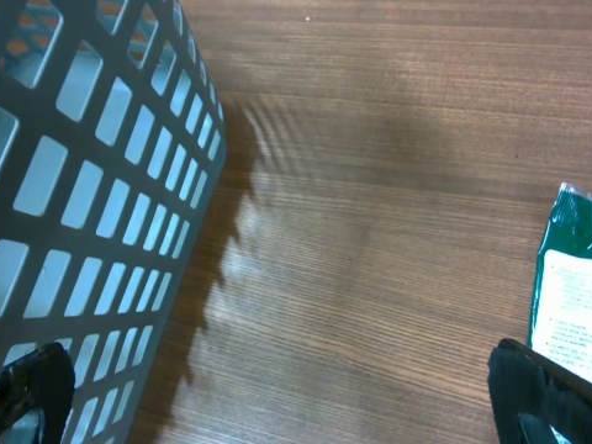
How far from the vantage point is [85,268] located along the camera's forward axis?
0.642ft

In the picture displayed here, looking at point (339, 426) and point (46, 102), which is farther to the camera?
point (339, 426)

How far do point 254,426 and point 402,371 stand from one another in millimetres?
111

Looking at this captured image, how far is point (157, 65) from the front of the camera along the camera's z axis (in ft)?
0.733

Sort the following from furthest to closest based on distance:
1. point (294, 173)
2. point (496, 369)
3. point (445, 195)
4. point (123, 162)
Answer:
1. point (294, 173)
2. point (445, 195)
3. point (123, 162)
4. point (496, 369)

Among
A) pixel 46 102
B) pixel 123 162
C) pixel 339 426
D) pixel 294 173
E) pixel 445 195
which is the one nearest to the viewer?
pixel 46 102

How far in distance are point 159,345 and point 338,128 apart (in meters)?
0.224

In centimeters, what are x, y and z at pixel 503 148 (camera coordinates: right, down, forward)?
(15.2, -5.4, 29.8)

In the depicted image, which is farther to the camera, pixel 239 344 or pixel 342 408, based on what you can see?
pixel 239 344

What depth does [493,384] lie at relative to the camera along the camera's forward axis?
92mm

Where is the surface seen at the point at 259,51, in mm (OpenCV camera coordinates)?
(-33, -154, 360)

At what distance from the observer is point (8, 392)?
0.222 feet

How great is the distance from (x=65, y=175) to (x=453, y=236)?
245 mm

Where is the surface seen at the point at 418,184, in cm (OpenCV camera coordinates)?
(9.2, -2.8, 30.3)

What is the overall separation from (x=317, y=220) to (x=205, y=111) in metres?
0.116

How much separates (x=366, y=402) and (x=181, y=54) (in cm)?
25.5

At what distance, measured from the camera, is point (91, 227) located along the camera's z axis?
190mm

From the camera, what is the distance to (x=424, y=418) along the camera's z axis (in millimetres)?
265

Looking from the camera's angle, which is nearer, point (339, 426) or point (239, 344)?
point (339, 426)

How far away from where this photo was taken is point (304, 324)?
29.4 cm

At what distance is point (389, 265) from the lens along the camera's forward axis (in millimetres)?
293

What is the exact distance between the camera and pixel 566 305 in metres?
0.255

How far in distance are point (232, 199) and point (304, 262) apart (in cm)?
8.0
